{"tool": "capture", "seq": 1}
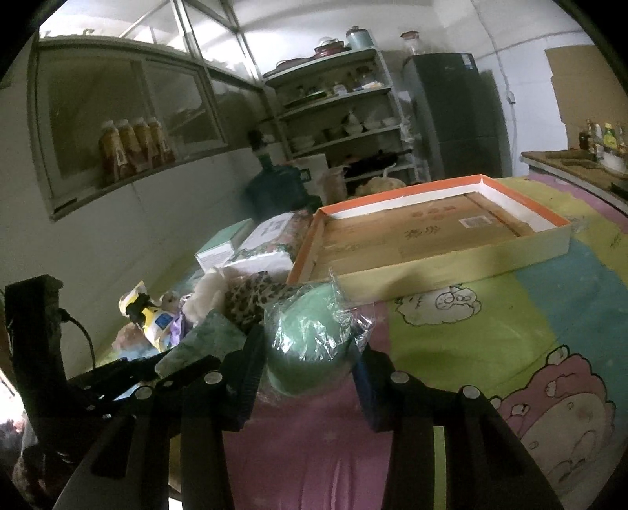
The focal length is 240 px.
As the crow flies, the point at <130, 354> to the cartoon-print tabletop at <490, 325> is 38.8 centimeters.
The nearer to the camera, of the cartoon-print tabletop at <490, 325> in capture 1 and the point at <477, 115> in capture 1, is the cartoon-print tabletop at <490, 325> in capture 1.
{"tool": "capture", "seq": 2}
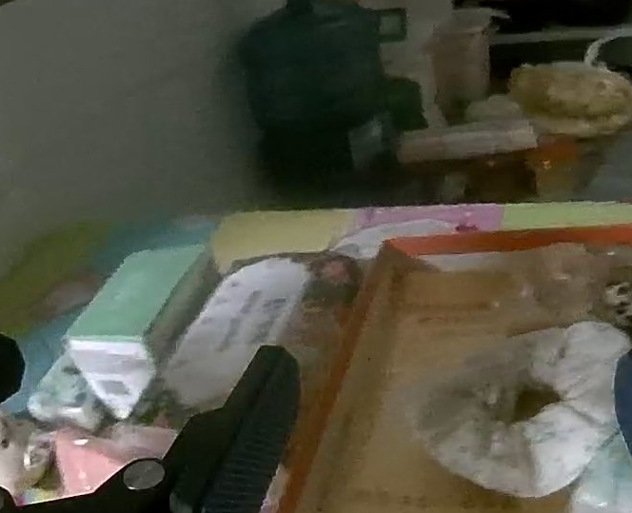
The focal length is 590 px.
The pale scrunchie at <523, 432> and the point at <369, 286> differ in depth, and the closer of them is the pale scrunchie at <523, 432>.
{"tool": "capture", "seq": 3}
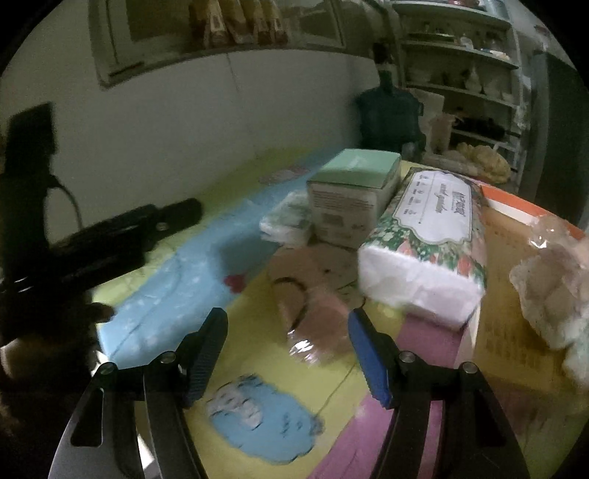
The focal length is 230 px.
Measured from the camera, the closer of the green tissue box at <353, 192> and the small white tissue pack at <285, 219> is the green tissue box.
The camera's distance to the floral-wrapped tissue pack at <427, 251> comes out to 11.1 centimeters.
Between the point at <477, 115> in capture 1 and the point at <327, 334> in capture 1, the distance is 210.8 centimeters.
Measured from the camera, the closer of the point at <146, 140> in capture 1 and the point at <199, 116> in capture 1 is the point at <146, 140> in capture 1.
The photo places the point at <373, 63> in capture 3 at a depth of 80.4 centimeters.
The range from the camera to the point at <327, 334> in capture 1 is 9.8 centimeters.
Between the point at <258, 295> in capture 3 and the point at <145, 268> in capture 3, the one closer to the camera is the point at <258, 295> in capture 3.
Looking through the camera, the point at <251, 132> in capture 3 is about 44.5 centimeters away.
